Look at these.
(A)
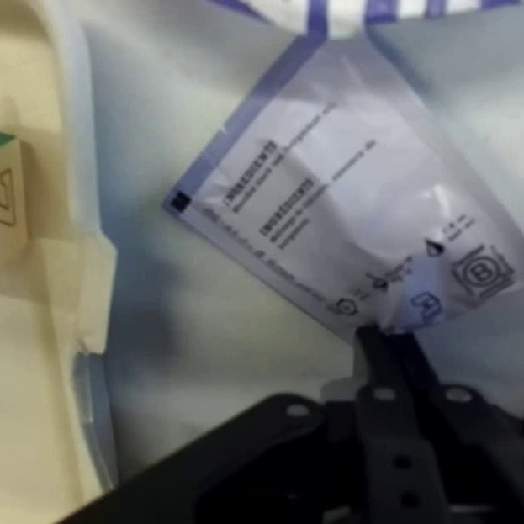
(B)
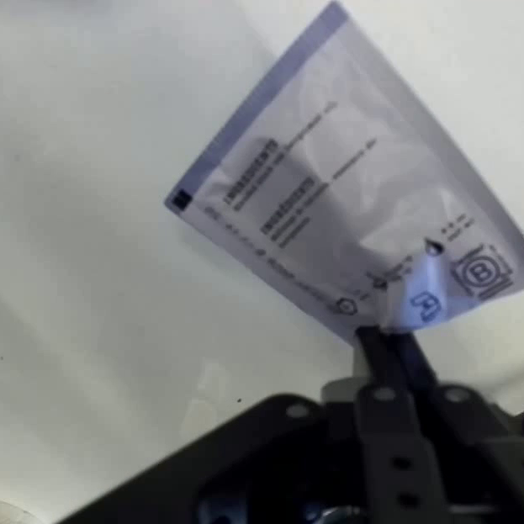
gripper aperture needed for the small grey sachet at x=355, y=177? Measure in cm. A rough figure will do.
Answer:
Looks like 7 centimeters.
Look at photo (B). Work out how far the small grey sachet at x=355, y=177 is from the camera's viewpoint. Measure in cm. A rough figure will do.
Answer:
Approximately 15 centimeters.
